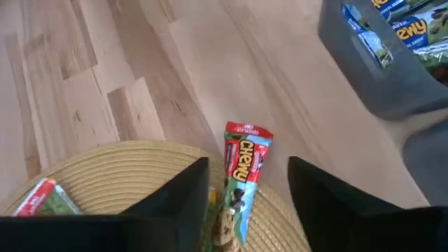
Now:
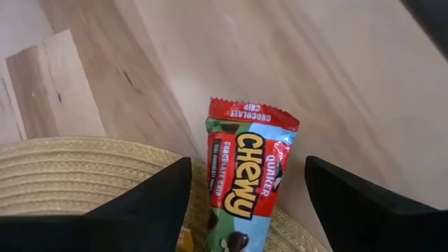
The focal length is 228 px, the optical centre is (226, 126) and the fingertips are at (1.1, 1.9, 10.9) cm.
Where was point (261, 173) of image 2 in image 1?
[251, 160]
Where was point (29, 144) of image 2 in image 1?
[122, 144]
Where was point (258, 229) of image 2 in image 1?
[249, 187]
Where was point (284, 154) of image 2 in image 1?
[264, 151]
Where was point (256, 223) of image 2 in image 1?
[248, 184]
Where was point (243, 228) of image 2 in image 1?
[241, 186]
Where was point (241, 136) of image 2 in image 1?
[242, 141]
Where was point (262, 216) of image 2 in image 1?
[251, 181]
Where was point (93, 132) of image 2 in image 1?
[158, 137]
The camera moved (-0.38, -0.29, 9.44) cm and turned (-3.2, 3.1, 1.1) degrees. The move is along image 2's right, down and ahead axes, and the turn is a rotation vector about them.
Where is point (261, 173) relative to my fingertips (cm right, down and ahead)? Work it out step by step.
Same point in image 1: (251, 160)
Lens distortion: small
With the camera's turn undone = (251, 160) rotated by (3.2, -3.1, -1.1) degrees = (239, 147)
Disparity in y = 147 - 173 = -26 px
Pixels from centre = 147 - 126 = 21 px
Depth = (focal length * move down - pixels from centre * move ahead) / disparity = (228 * (-0.29) - 21 * 9.44) / (-26) = (-66.12 - 198.24) / (-26) = -264.36 / (-26) = 10.2 cm
Right of the camera = (x - centre x) * depth / focal length = (261 - 226) * 10.2 / 228 = 1.6 cm
Down from the camera = (y - centre y) * depth / focal length = (173 - 126) * 10.2 / 228 = 2.1 cm
From the fingertips = (right, down, depth) - fingertips = (1.6, 2.1, 10.2) - (1.1, 1.9, 10.9) = (0.5, 0.2, -0.7) cm
Between the fingers? yes
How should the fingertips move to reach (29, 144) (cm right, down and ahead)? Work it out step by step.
Same point in image 1: (122, 144)
Lens distortion: small
With the camera's turn undone = (122, 144) rotated by (3.2, -3.1, -1.1) degrees = (107, 134)
Disparity in x = 107 - 29 = 78 px
Pixels from centre = 107 - 226 = -119 px
Depth = (focal length * move right - pixels from centre * move ahead) / disparity = (228 * (-0.38) - (-119) * 9.44) / 78 = (-86.64 - (-1123.36)) / 78 = 1036.72 / 78 = 13.3 cm
Right of the camera ≈ -11.7 cm
Down from the camera ≈ 1.1 cm
From the fingertips = (right, down, depth) - fingertips = (-11.7, 1.1, 13.3) - (1.1, 1.9, 10.9) = (-12.8, -0.8, 2.4) cm
Between the fingers? no
